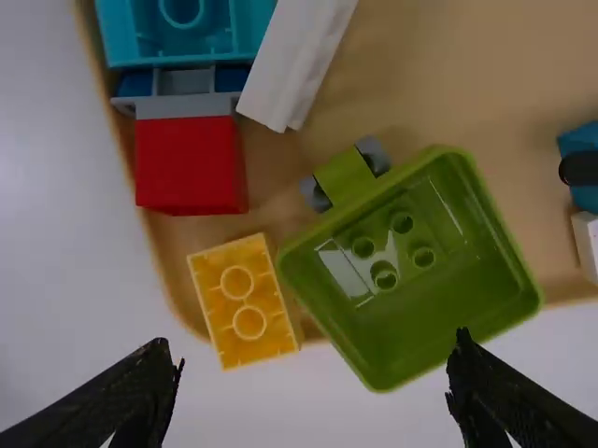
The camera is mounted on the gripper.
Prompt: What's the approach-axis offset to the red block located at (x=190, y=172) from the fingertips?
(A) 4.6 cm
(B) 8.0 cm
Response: (A)

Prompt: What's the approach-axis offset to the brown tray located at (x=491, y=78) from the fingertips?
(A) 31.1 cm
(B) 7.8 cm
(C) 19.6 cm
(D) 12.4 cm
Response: (B)

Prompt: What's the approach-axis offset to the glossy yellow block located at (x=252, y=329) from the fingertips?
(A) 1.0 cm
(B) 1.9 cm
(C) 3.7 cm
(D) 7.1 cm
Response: (C)

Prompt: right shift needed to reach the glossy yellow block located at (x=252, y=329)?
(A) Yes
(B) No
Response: (B)

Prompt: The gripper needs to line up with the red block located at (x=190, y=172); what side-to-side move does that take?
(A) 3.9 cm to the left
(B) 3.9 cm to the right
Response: (A)

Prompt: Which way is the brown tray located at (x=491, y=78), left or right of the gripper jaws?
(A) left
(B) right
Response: (B)

